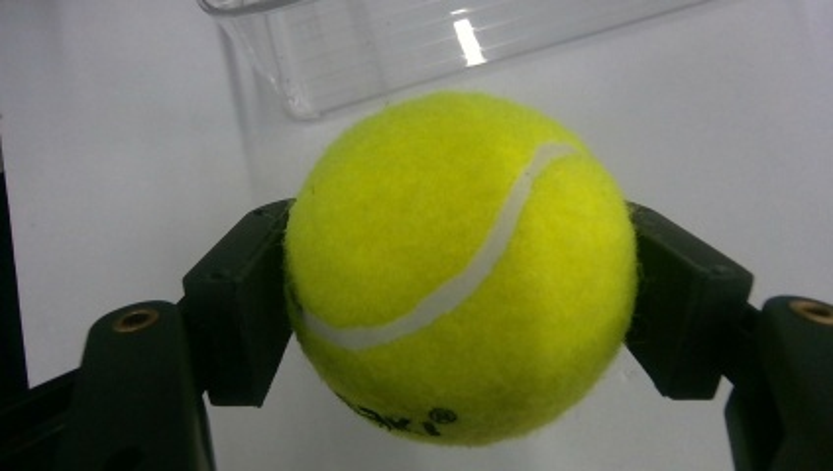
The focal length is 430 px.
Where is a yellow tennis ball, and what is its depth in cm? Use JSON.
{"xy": [462, 265], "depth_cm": 6.5}
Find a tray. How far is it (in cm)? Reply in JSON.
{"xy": [443, 50], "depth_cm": 20.3}
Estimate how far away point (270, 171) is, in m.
0.199
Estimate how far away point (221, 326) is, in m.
0.072
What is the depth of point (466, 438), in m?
0.072
